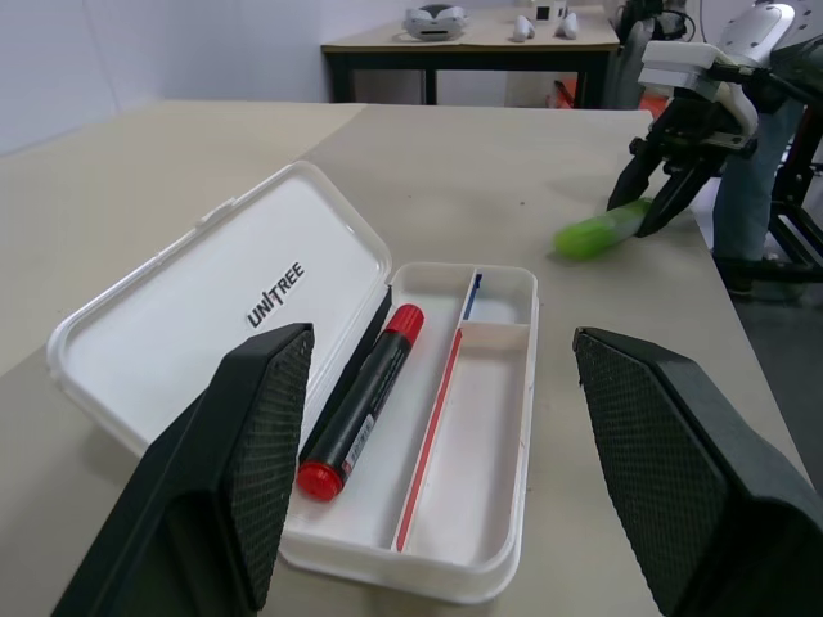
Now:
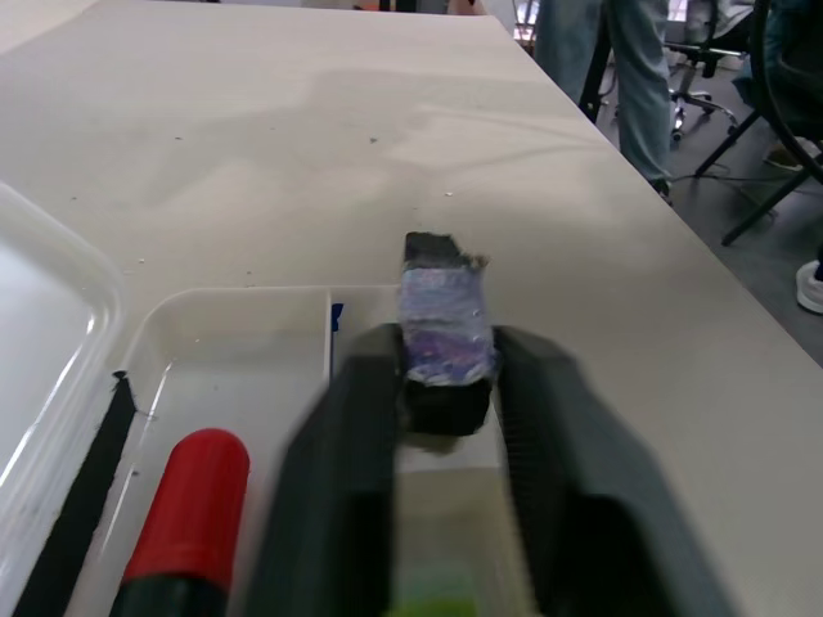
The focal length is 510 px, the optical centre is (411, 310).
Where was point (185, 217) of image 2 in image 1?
[435, 239]
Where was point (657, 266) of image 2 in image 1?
[697, 286]
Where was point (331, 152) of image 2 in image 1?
[514, 212]
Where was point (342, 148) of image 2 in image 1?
[522, 210]
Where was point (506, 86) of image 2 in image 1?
hidden
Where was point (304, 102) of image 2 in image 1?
[502, 181]
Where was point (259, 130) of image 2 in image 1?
[474, 197]
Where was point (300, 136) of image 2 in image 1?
[498, 202]
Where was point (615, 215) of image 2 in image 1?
[684, 258]
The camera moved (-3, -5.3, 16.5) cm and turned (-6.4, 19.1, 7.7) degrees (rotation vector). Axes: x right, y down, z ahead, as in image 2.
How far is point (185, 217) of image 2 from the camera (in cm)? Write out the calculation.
Same point in image 1: (435, 239)
Lens distortion: small
Without the rotation = (435, 239) rotated by (6.4, -19.1, -7.7) degrees = (245, 184)
Disparity in x = 245 - 185 = 60 px
Pixels from centre = 245 - 411 = -166 px
Depth = (focal length * move right - pixels from centre * move ahead) / disparity = (510 * (-3) - (-166) * 16.5) / 60 = (-1530 - (-2739)) / 60 = 1209 / 60 = 20.1 cm
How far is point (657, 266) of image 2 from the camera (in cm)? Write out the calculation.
Same point in image 1: (697, 286)
Lens distortion: small
Without the rotation = (697, 286) rotated by (6.4, -19.1, -7.7) degrees = (497, 210)
Disparity in x = 497 - 657 = -160 px
Pixels from centre = 497 - 411 = 86 px
Depth = (focal length * move right - pixels from centre * move ahead) / disparity = (510 * (-3) - 86 * 16.5) / (-160) = (-1530 - 1419) / (-160) = -2949 / (-160) = 18.4 cm
